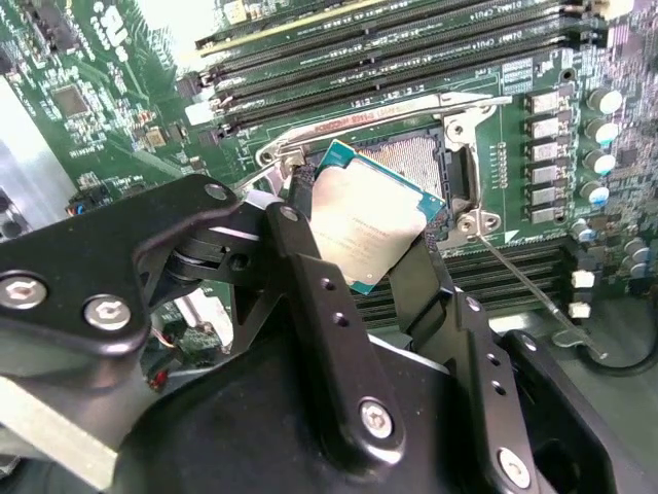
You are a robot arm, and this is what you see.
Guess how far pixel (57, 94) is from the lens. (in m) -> Pixel (57, 94) sits about 0.171 meters away.
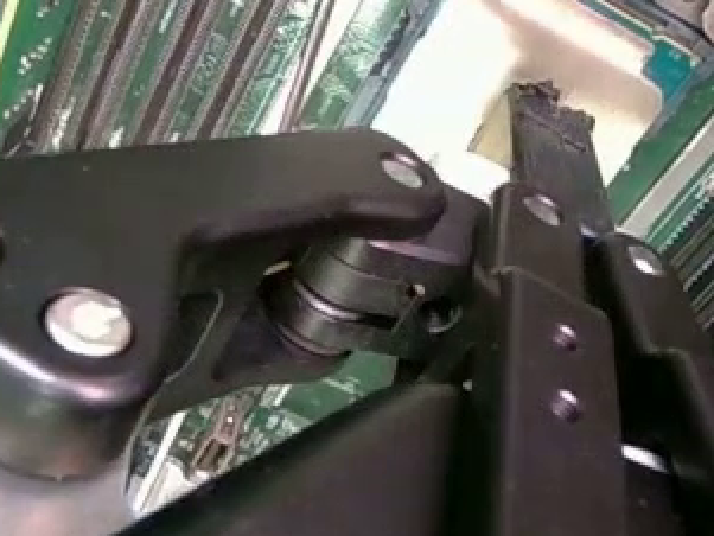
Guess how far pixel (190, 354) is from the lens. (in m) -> Pixel (190, 354) sits about 0.104 meters away.
